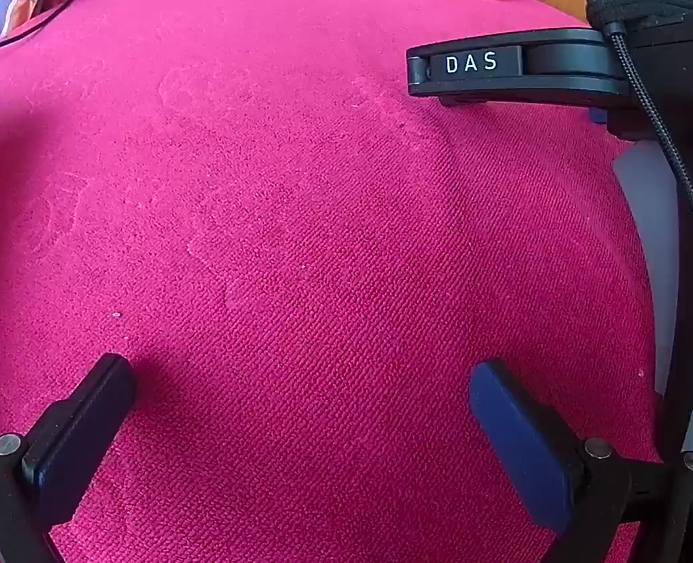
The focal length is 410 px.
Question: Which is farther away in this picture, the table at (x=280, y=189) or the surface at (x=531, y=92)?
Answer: The table at (x=280, y=189).

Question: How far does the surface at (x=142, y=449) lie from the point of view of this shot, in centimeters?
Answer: 9.8 cm.

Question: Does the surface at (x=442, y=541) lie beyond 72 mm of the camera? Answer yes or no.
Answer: Yes.

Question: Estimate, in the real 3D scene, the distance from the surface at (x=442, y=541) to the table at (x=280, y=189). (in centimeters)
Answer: 13.5 cm.

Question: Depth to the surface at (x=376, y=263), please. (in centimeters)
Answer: 13.9 cm.

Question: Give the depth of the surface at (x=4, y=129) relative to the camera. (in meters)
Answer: 0.164 m.

